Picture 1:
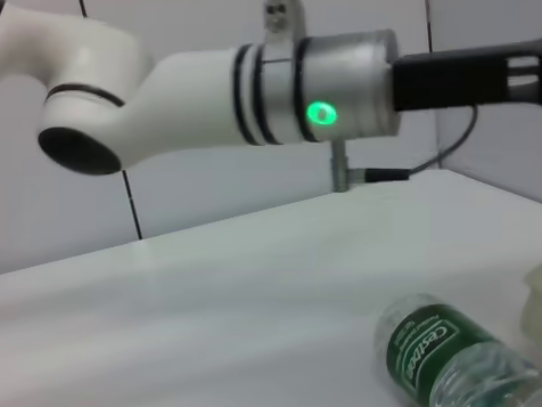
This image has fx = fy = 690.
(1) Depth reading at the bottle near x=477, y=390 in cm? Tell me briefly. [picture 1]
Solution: The depth is 34.0 centimeters.
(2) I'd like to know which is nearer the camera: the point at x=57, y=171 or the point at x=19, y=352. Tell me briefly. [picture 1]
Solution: The nearer one is the point at x=19, y=352.
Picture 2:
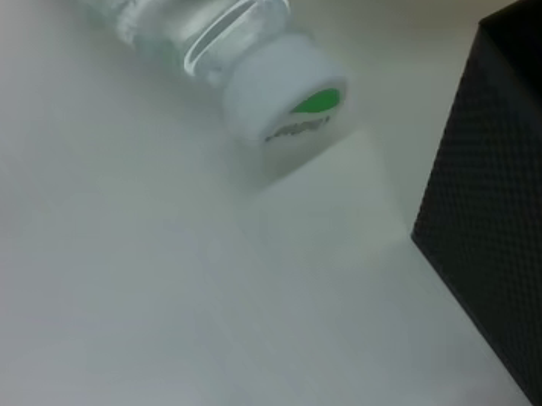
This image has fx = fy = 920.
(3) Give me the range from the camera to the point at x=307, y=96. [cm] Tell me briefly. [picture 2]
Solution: Estimated at 23.6 centimeters.
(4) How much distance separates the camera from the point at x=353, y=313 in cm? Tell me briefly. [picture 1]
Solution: Roughly 54.5 centimeters.
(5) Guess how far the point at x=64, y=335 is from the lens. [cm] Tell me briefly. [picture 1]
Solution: The point at x=64, y=335 sits about 59.5 centimeters away.
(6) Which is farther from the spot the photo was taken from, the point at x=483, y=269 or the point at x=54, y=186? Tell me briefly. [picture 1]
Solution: Probably the point at x=54, y=186.
